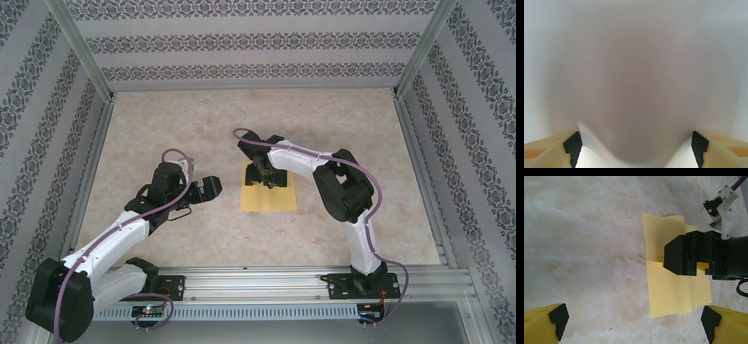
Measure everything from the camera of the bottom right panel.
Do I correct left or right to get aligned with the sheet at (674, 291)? right
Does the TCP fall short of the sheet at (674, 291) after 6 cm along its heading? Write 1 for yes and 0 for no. 1
